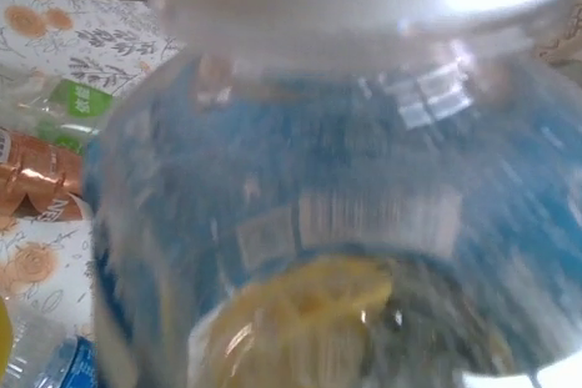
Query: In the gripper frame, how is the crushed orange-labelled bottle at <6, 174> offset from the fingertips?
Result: 15.3 cm left, then 8.5 cm down, then 19.9 cm forward
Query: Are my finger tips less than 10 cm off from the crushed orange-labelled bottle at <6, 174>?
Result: no
